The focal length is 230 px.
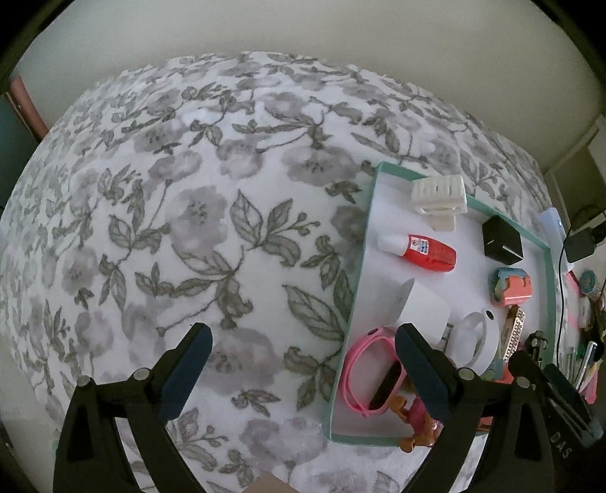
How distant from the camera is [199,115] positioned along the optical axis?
9.07 inches

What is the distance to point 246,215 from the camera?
0.652 ft

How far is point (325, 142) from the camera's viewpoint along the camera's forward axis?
9.04 inches

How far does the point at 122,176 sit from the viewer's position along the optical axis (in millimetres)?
207

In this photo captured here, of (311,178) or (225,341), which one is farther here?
(311,178)

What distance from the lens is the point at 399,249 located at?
0.587 feet

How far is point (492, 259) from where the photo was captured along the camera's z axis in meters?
0.199

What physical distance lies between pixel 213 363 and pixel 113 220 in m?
0.187

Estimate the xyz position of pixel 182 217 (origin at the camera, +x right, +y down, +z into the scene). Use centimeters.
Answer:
(-11.1, -4.0, 19.5)

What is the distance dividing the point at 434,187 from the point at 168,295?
247 mm

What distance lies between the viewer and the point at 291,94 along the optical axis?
0.260m

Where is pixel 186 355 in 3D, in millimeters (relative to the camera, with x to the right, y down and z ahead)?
(-46, 38, 80)

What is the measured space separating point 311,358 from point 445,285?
137 mm

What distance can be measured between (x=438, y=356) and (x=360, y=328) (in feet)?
0.318

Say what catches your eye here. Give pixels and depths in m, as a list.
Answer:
- floral bedspread (189,228): 0.192 m

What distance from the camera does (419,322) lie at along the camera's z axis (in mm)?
148

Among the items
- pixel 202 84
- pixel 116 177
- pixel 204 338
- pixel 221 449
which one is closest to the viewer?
pixel 204 338

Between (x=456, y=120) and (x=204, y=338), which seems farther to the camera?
(x=456, y=120)
